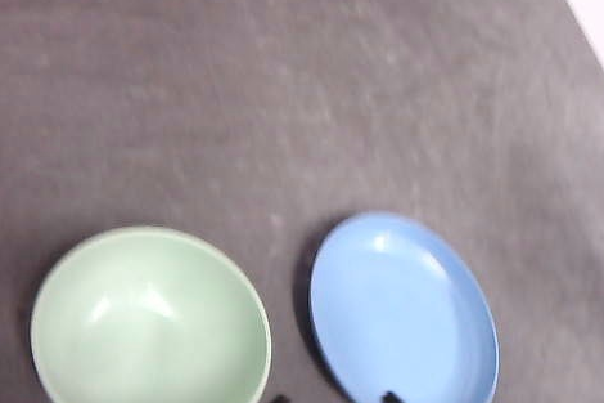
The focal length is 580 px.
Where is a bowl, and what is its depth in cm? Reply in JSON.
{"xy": [151, 340], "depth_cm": 38.0}
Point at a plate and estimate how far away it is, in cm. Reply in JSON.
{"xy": [402, 322], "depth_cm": 51.3}
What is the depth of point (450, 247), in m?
0.600
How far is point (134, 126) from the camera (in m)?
0.448
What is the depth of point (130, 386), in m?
0.359
